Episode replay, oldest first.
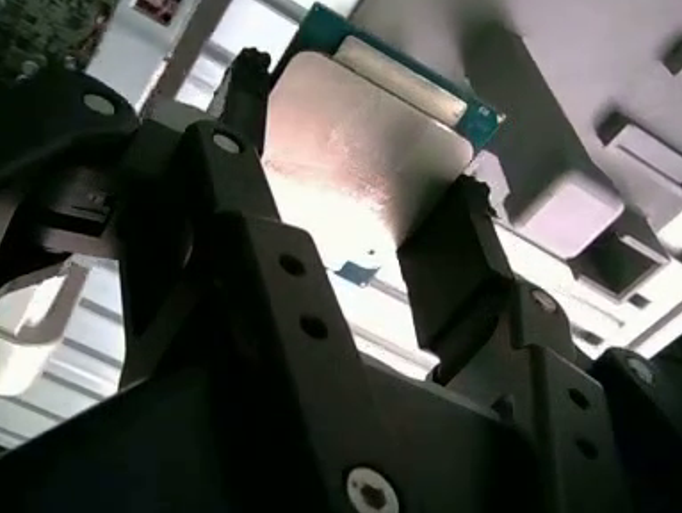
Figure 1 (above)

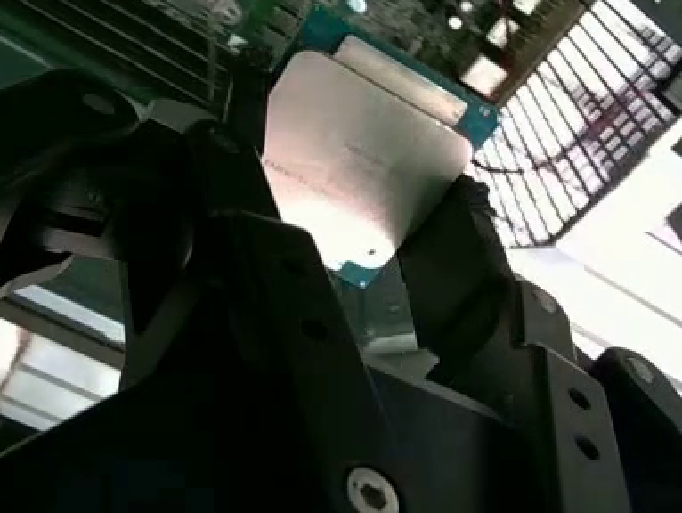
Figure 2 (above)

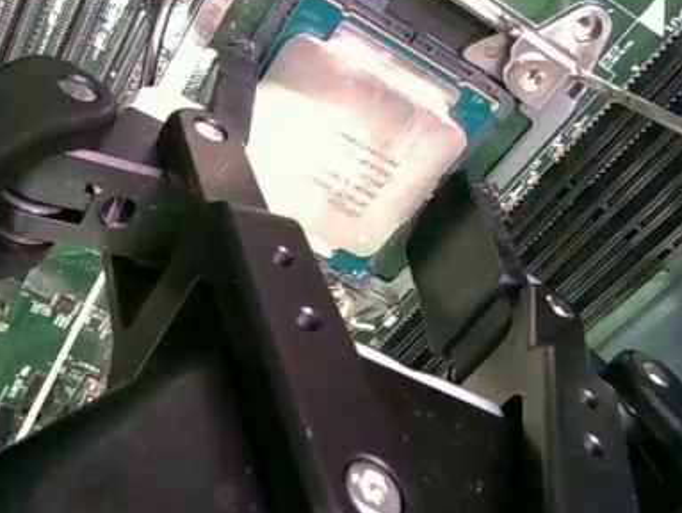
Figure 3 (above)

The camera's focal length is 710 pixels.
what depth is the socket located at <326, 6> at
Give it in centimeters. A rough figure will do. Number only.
13
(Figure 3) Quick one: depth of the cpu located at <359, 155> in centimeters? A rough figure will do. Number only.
15
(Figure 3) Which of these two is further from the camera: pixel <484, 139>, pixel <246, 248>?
pixel <484, 139>
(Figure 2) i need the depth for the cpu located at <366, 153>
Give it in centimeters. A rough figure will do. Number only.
14
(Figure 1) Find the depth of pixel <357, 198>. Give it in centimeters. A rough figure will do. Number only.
15
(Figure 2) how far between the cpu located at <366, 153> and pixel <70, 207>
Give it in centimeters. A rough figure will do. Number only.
6
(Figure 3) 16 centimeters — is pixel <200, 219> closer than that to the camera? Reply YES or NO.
YES
